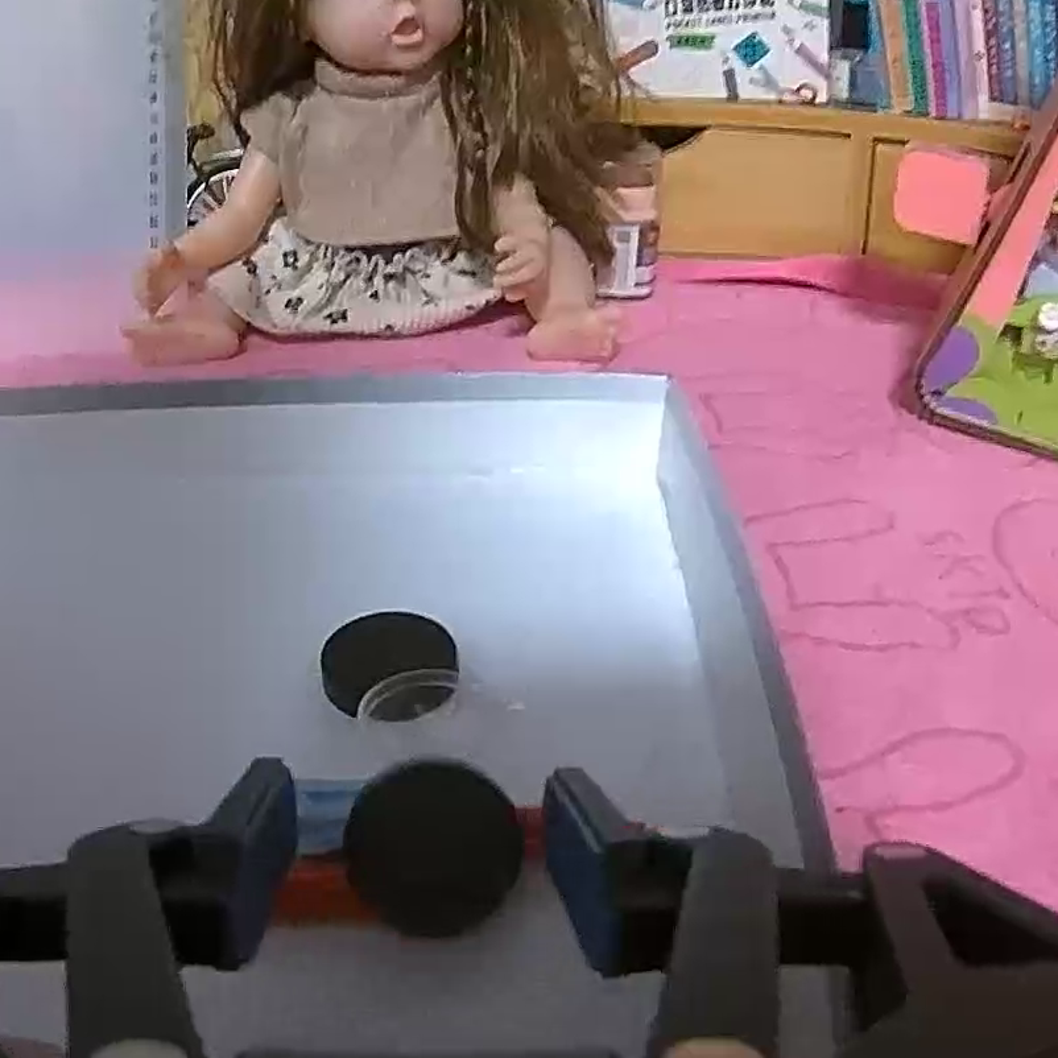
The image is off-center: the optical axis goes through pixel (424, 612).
so where's the doll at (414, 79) relative to the camera? x, y, z please, in mm, axes x right, y up, z backward.
(-6, 202, -392)

If the camera's axes are x right, y up, z backward, what are the coordinates of the black disc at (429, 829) relative to the camera, in mm?
(0, -49, -167)

